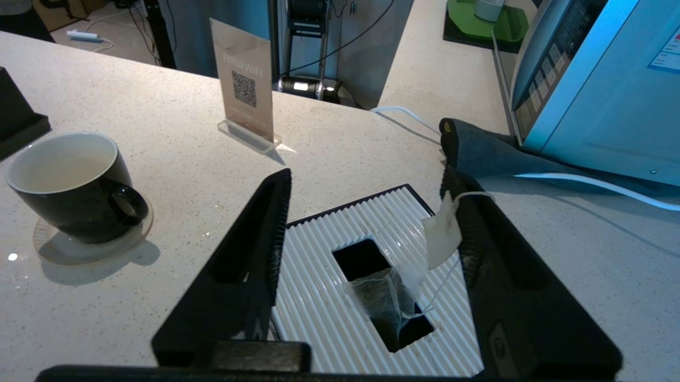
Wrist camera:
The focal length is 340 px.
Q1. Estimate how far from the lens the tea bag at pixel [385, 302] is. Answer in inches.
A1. Seen from the camera, the tea bag at pixel [385, 302] lies at a depth of 7.6 inches.

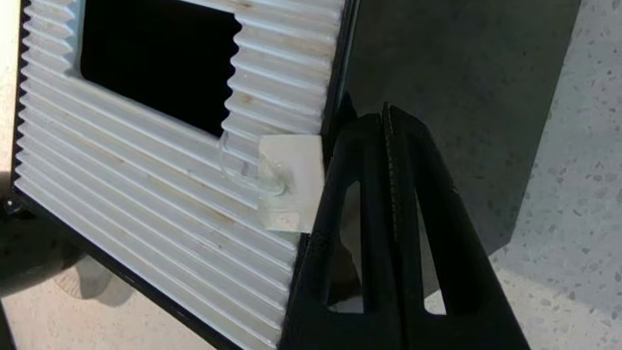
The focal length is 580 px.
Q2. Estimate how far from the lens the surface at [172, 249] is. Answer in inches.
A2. Seen from the camera, the surface at [172, 249] lies at a depth of 6.1 inches.

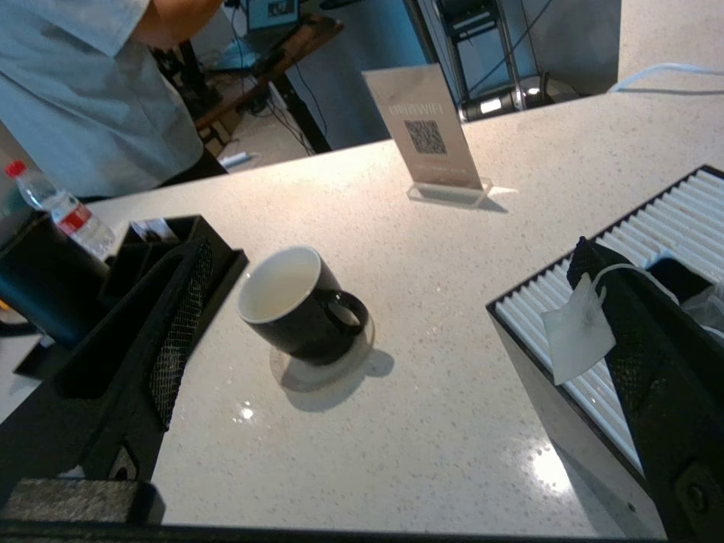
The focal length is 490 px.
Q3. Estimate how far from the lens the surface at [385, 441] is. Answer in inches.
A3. Seen from the camera, the surface at [385, 441] lies at a depth of 15.7 inches.

